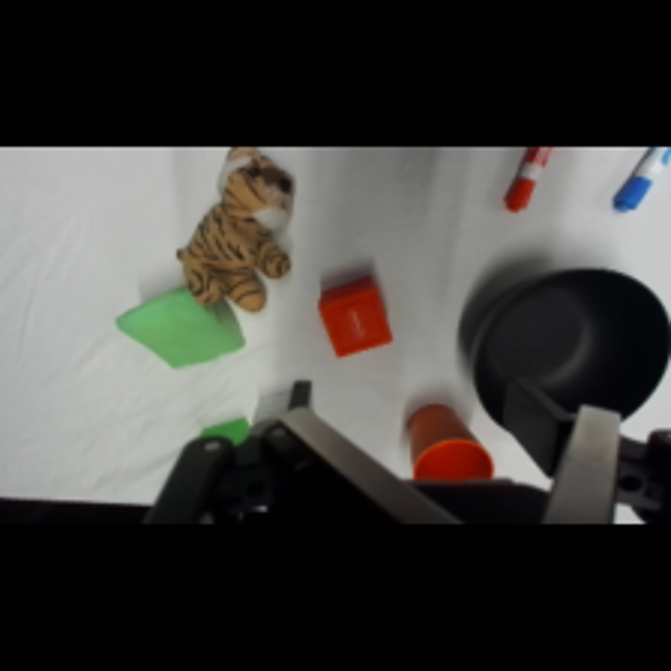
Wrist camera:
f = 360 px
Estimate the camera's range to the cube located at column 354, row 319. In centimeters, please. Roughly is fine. 34 cm
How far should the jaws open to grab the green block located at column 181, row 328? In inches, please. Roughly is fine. 4 in
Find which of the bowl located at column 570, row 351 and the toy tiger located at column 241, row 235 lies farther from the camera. the bowl
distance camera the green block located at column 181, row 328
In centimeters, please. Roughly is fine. 35 cm
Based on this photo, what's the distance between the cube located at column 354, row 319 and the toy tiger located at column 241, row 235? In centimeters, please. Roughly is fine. 12 cm
